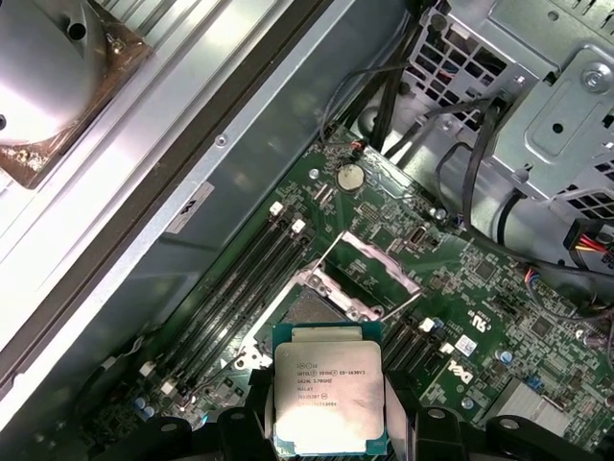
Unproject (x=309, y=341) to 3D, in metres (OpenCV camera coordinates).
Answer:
(0.001, 0.042, 0.152)

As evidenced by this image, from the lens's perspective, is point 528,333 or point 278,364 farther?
point 528,333

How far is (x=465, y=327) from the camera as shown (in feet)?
0.925

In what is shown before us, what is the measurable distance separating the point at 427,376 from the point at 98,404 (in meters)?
0.241

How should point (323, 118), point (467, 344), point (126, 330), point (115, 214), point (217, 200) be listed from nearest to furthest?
1. point (115, 214)
2. point (217, 200)
3. point (126, 330)
4. point (323, 118)
5. point (467, 344)

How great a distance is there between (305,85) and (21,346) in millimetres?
169

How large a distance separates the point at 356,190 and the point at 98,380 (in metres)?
0.221

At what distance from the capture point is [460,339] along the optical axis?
28.1cm

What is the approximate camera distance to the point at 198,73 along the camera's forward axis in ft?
1.058

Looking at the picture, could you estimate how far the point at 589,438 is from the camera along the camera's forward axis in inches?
10.76

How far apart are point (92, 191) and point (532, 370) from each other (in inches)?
14.83

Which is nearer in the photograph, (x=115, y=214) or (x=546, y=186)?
(x=115, y=214)

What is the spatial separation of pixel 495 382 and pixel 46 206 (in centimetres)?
38.5

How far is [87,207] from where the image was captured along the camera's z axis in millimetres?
317

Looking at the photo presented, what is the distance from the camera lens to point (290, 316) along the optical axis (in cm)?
28.2

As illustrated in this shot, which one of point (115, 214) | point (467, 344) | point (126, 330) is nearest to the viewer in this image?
point (115, 214)

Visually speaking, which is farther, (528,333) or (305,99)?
(528,333)

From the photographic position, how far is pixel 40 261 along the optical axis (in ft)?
1.026

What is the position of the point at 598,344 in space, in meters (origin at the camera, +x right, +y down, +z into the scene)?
(0.215, 0.080, 0.277)

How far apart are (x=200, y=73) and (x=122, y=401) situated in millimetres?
270

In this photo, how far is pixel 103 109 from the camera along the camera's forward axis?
0.325m

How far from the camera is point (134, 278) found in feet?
0.617

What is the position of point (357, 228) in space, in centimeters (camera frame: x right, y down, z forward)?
(3.8, -0.5, 28.9)
